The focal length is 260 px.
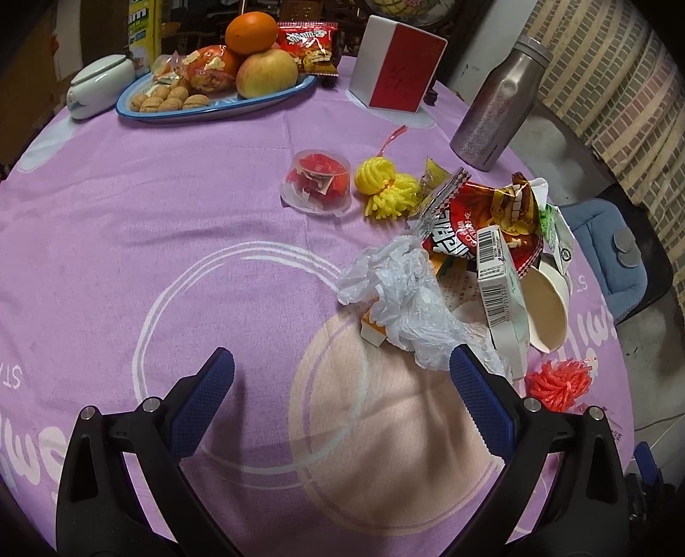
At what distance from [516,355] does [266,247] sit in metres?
0.181

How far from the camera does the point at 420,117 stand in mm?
358

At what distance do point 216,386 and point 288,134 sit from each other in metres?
0.248

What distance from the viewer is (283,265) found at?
0.555ft

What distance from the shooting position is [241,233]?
6.82 inches

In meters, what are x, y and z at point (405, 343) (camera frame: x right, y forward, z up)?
(0.032, 0.132, -0.036)

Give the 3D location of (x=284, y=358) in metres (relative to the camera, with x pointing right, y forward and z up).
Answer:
(-0.033, 0.140, -0.046)

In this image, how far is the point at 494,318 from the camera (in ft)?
0.408

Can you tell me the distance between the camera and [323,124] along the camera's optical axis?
0.898 feet

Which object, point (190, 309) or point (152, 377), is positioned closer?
point (152, 377)

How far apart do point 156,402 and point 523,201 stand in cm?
21.0

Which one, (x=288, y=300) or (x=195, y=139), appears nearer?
(x=288, y=300)

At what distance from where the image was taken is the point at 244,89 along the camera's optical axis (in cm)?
25.2

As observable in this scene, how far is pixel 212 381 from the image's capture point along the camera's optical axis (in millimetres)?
88

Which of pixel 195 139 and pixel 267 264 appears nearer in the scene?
pixel 267 264

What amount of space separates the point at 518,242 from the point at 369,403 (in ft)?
0.462

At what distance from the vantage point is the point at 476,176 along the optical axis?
0.977 ft
